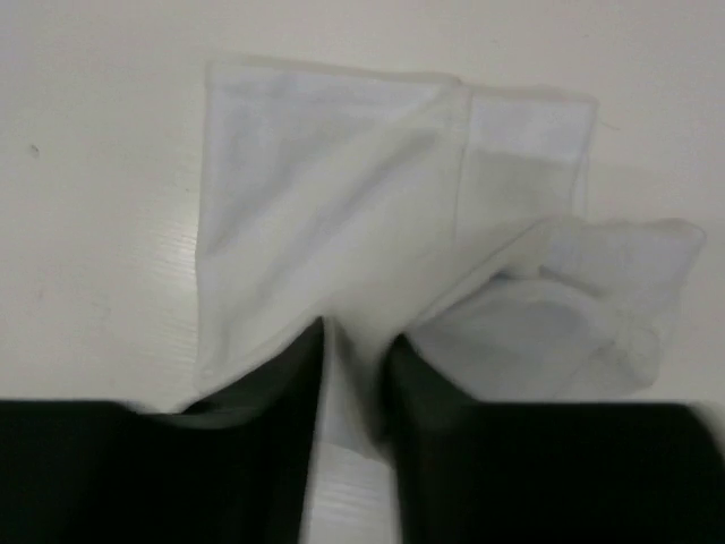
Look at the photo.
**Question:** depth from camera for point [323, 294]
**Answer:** 232 mm

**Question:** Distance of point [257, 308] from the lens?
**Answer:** 231 mm

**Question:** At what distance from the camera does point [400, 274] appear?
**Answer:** 231 mm

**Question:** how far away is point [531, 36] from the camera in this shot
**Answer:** 239 mm

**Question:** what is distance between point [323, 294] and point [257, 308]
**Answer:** 35 mm

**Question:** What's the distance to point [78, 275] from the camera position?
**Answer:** 243 mm

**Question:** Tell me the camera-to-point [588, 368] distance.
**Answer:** 217 mm

